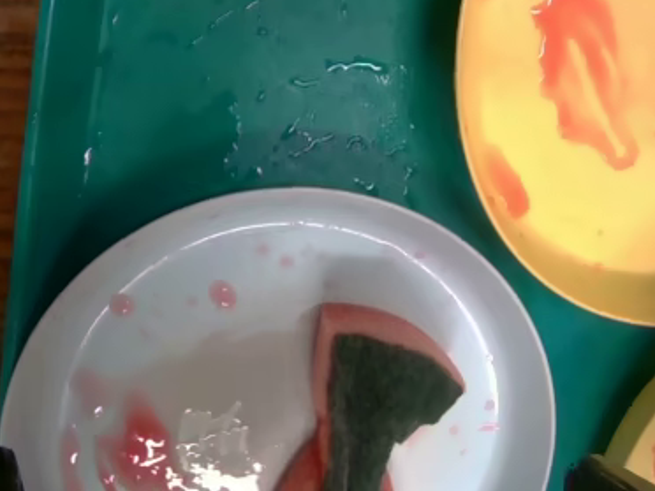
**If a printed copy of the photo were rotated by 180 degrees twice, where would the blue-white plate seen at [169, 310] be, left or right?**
left

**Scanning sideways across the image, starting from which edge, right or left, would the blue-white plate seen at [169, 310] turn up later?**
right

